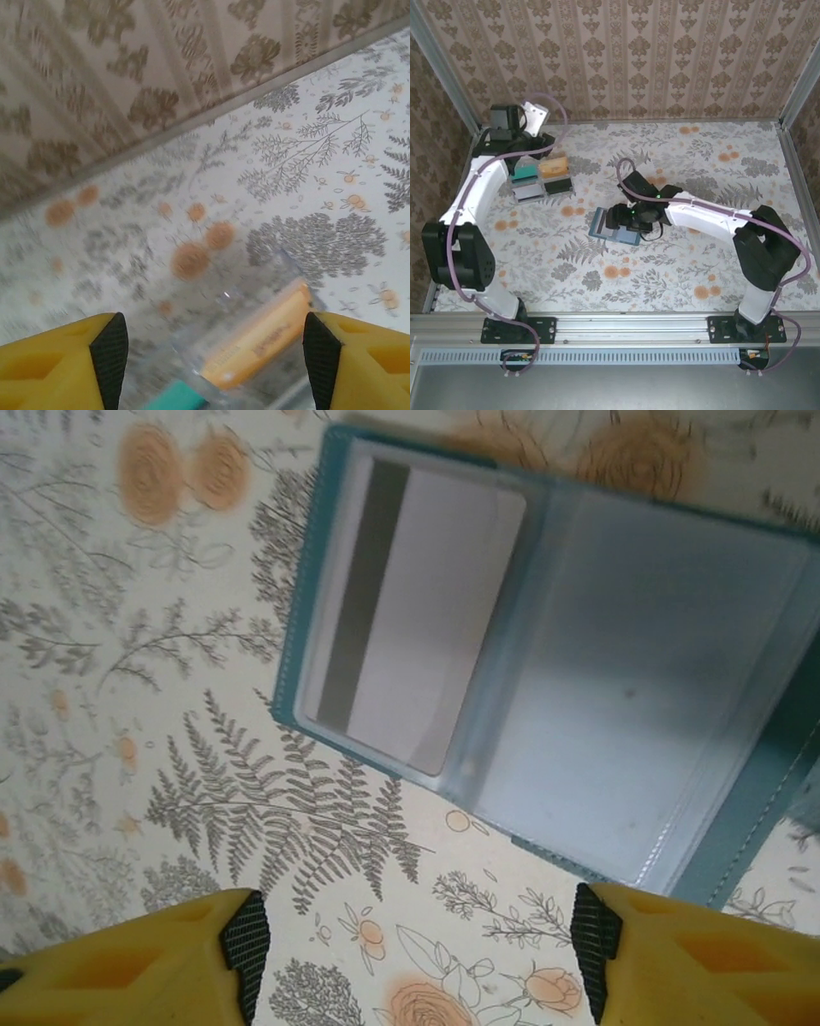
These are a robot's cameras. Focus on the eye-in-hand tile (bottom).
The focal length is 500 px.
The pale grey card at pixel 423,628 lies at roughly fifteen centimetres from the camera.
The sideways and vertical offset from the gripper's axis to the card holder at pixel 602,679 is five centimetres to the right and two centimetres up.
The z-distance from the camera to the card holder at pixel 602,679 is thirteen centimetres.
Aiming the tool tip at the pale grey card at pixel 423,628 without moving forward requires zero centimetres to the right and three centimetres up.
